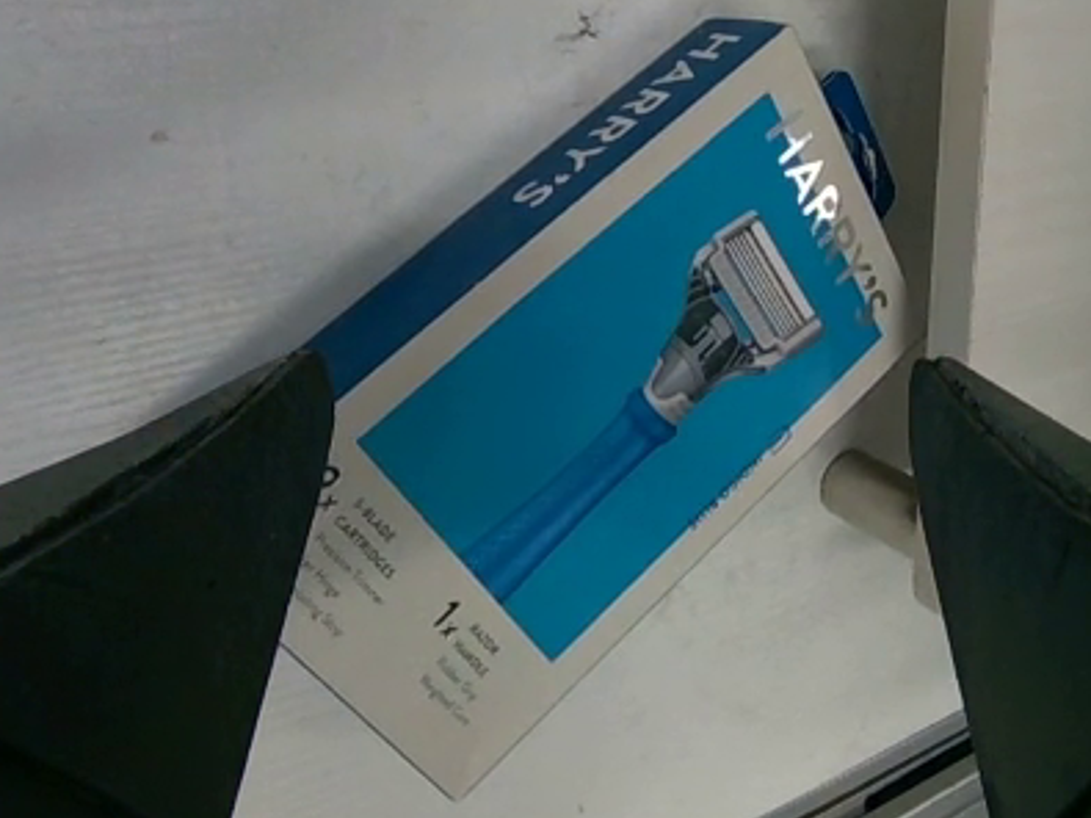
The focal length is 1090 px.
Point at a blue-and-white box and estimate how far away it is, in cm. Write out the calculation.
Location: (595, 368)
Endpoints: (298, 658), (834, 122)
Size in the image = sqrt((834 - 298)**2 + (658 - 122)**2) = 758 px
True size ~ 18.5 cm
Depth = focal length * true size / size in the image = 1090 * 18.5 / 758 = 26.6 cm
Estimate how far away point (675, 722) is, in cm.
35.9
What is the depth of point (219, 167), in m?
0.241
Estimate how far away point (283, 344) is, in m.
0.257
